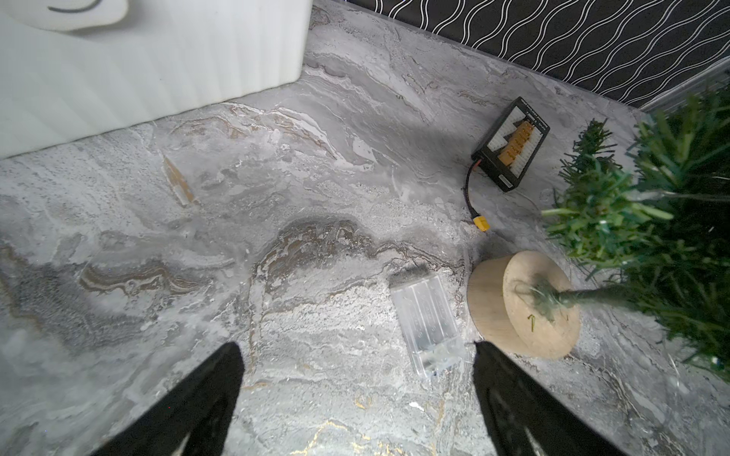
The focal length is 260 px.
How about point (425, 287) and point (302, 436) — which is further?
point (425, 287)

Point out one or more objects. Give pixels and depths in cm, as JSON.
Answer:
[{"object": "black connector board", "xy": [511, 148], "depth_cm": 34.8}]

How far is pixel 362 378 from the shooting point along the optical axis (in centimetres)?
22.5

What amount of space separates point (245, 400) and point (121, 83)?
0.785ft

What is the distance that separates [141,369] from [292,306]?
0.362 ft

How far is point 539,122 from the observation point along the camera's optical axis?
0.388 meters

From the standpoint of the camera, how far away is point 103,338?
0.599ft

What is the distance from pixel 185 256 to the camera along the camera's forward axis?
213mm

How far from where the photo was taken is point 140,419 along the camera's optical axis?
63mm

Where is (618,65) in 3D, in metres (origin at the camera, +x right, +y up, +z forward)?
(0.507, 0.274, 0.497)

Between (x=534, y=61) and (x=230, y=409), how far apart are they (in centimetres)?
65.4

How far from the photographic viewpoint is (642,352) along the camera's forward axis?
33.4 centimetres

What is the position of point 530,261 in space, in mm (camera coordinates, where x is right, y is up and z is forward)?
(174, -44, 259)

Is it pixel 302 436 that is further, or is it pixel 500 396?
pixel 302 436

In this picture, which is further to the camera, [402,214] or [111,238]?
[402,214]

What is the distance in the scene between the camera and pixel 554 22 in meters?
0.431

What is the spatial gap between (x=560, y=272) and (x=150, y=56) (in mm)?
401

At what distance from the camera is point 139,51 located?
0.172m
